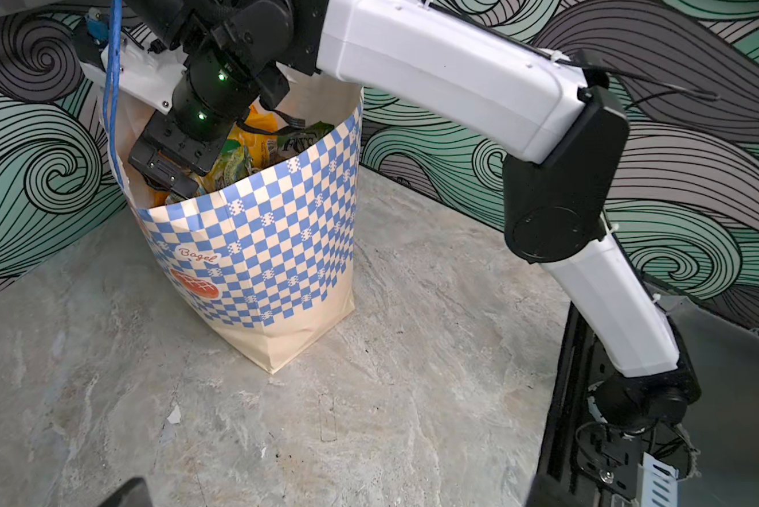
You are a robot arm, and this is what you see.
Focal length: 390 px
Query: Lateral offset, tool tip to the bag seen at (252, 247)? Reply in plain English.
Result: Maybe 2.9 inches left.
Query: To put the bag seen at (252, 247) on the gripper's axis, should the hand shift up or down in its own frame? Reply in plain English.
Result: Move the gripper down.
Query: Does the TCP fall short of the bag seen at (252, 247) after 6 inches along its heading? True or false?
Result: true
